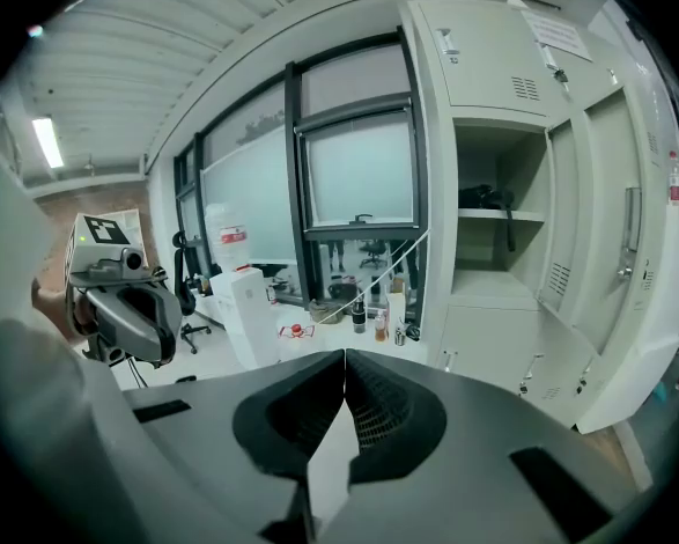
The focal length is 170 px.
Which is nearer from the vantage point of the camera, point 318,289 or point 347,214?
point 347,214

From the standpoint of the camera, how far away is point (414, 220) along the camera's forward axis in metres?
1.00

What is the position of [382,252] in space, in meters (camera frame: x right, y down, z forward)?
(0.301, -0.135, 1.201)

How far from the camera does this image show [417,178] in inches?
34.94

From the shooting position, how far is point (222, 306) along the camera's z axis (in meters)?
1.15

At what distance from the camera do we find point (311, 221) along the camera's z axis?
1351mm

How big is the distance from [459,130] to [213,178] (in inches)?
99.49

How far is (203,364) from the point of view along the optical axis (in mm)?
1360

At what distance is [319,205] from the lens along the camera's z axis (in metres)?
1.29

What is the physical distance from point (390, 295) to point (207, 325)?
2208 mm

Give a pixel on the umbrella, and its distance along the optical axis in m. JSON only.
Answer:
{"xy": [486, 198], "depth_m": 0.355}

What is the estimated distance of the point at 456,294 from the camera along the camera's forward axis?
0.39 meters

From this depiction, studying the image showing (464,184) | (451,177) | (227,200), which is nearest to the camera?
(451,177)

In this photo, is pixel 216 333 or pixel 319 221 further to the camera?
pixel 216 333

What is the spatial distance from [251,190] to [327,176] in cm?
85.4

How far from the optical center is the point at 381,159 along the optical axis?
99.3 cm

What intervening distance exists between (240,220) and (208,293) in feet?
5.35

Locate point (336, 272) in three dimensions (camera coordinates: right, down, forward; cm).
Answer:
(-2.9, 0.5, 142.4)
